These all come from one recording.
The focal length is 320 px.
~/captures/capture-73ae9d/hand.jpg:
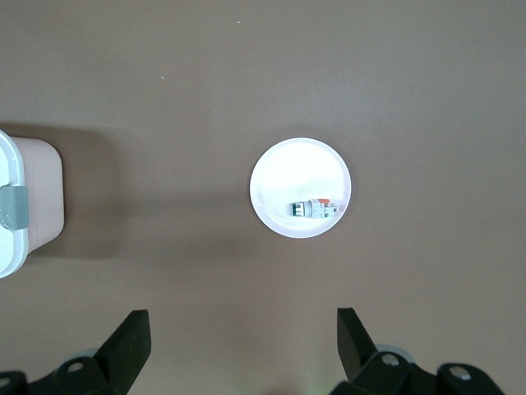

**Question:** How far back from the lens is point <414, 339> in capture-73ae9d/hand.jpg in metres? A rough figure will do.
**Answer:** 0.64 m

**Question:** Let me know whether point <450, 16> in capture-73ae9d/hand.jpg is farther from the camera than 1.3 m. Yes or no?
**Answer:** no

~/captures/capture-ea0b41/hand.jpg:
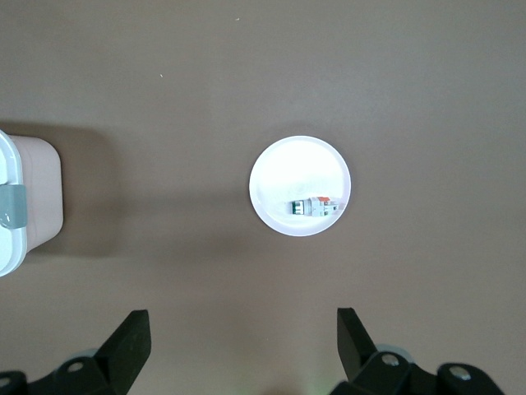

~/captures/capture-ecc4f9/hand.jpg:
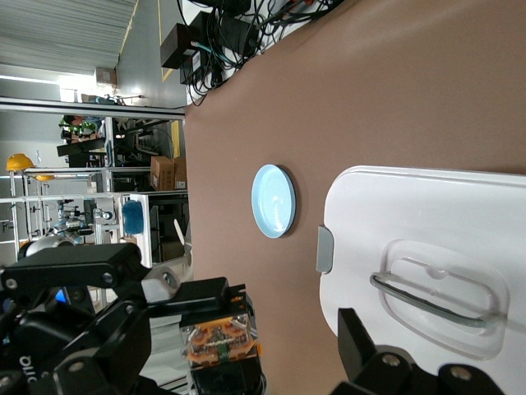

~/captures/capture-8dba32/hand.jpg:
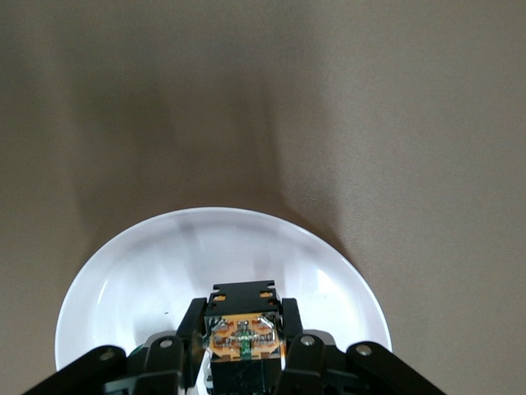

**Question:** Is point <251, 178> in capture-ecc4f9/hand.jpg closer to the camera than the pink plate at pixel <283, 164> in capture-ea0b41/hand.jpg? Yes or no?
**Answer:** no

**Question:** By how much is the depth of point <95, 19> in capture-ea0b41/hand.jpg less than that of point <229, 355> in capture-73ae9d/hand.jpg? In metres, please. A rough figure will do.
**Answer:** 0.11 m

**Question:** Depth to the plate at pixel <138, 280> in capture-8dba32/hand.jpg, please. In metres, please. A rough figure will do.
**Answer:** 0.18 m

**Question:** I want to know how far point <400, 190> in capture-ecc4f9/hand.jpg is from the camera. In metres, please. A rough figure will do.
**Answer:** 0.34 m

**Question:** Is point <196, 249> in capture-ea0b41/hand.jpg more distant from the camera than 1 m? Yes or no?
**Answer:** no

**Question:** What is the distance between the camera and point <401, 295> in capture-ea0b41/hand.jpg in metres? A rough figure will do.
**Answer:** 0.63 m

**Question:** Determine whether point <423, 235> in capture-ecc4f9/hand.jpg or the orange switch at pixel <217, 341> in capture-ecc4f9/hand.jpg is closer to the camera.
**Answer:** the orange switch at pixel <217, 341> in capture-ecc4f9/hand.jpg

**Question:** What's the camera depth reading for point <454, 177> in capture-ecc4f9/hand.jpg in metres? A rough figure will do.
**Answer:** 0.29 m

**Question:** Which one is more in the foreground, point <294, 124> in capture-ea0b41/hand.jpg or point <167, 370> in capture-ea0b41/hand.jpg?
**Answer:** point <294, 124> in capture-ea0b41/hand.jpg

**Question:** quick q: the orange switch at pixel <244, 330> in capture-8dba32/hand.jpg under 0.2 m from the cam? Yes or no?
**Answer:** yes

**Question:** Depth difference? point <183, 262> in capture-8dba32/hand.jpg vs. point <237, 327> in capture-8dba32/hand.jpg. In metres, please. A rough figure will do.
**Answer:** 0.03 m

